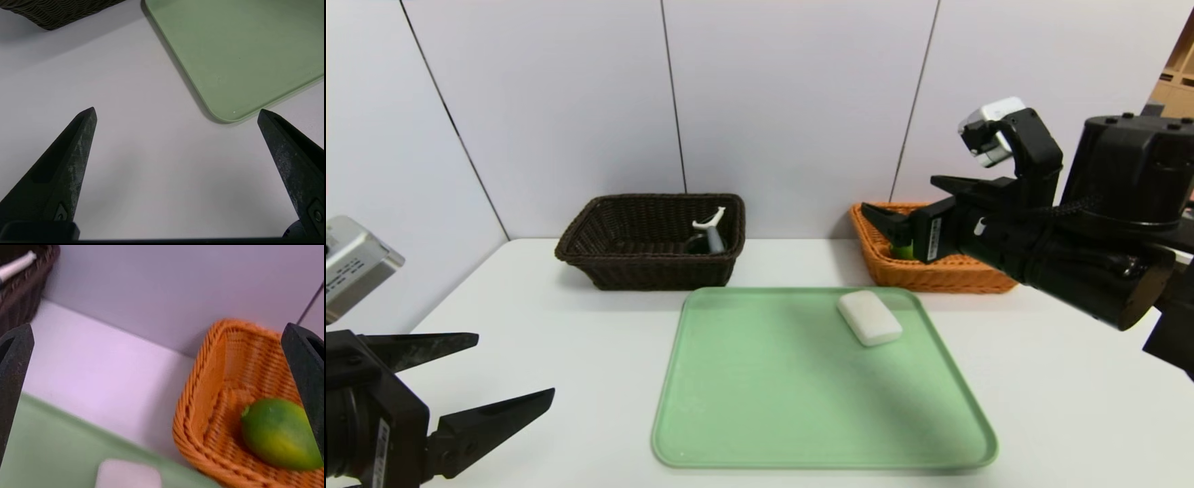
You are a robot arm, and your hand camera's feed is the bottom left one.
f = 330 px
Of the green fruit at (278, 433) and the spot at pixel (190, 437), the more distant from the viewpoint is the green fruit at (278, 433).
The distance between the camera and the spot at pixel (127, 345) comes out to 45.4 centimeters.
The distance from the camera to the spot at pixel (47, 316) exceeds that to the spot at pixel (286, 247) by 13.6 centimeters.
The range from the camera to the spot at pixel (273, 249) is 32.9 centimeters.
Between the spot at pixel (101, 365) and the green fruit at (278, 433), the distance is 22.3 centimeters.
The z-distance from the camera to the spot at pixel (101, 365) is 42.2 centimeters.
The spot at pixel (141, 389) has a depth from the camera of 41.0 centimeters.
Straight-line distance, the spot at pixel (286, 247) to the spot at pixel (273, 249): 1.3 centimeters.
